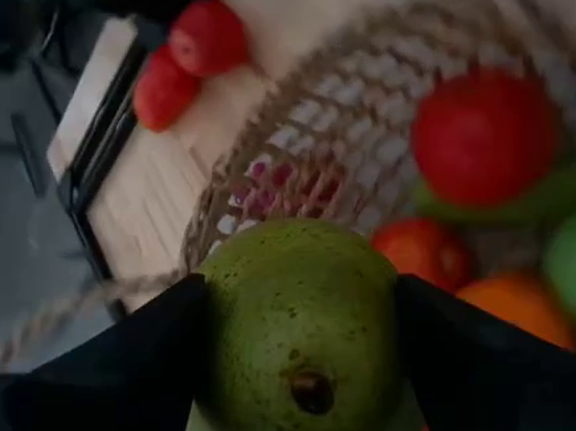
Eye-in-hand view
camera-to-green pear seen at (298, 333) distance: 81 mm
est. distance the green pear seen at (298, 333) to the surface at (375, 124): 260 mm
distance between the surface at (421, 197) and the surface at (209, 321): 264 mm
the surface at (65, 62) / the surface at (89, 136) distance: 2416 mm
the surface at (65, 62) camera depth: 2673 mm
